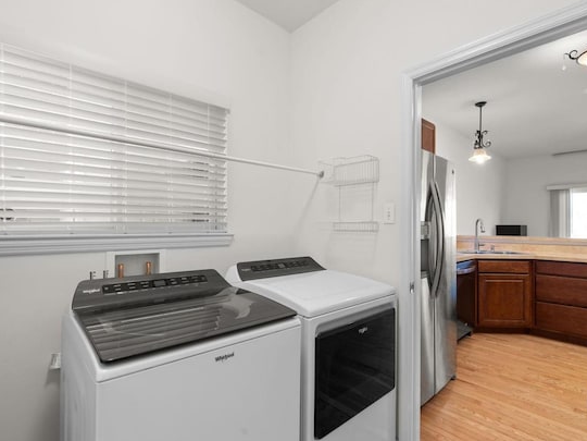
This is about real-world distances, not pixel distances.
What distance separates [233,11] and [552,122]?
451 centimetres

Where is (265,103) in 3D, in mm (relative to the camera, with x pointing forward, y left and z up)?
(2242, 200, 828)

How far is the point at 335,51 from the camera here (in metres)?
2.09

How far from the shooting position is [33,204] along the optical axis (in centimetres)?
132

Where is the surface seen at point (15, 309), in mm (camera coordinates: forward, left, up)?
(1276, 1155, -371)

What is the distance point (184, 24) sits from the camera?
181 centimetres

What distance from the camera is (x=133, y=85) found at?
1.62m

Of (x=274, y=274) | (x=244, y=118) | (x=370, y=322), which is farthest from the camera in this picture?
(x=244, y=118)

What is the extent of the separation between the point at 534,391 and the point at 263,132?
2.80 meters

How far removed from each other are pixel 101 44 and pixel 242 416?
1757mm

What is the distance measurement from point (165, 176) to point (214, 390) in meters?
1.19

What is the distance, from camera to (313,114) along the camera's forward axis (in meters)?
2.22

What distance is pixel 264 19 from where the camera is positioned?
7.37 feet

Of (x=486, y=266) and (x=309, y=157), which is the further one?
(x=486, y=266)

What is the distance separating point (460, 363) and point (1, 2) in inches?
152

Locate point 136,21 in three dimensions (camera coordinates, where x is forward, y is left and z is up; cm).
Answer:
(163, 82, 104)

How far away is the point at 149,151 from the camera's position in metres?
1.68

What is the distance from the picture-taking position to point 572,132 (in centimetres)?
473

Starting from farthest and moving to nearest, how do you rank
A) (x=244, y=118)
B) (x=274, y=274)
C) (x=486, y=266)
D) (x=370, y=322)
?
(x=486, y=266), (x=244, y=118), (x=274, y=274), (x=370, y=322)

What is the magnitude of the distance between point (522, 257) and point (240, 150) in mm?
3495

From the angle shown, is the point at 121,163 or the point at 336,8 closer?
the point at 121,163

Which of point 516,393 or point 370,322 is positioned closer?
point 370,322

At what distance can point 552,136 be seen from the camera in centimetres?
497
